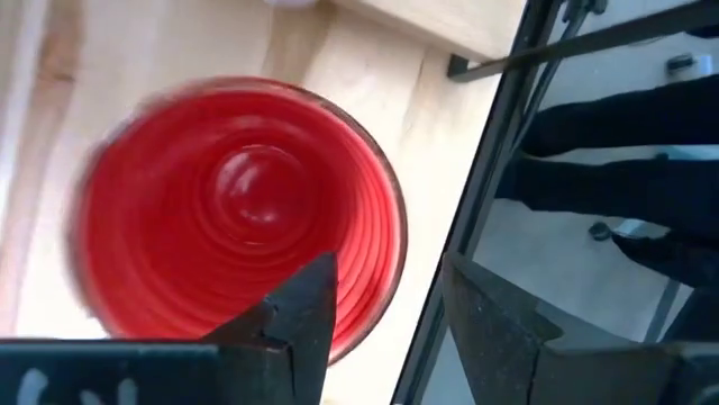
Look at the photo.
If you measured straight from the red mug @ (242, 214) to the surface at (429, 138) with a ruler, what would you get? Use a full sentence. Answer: The 3D distance between the red mug @ (242, 214) and the surface at (429, 138) comes to 11.3 cm.
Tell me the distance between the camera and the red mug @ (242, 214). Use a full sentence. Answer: The camera sees the red mug @ (242, 214) at a depth of 18.1 cm.
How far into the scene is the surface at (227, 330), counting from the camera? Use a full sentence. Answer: Seen from the camera, the surface at (227, 330) lies at a depth of 6.2 cm.
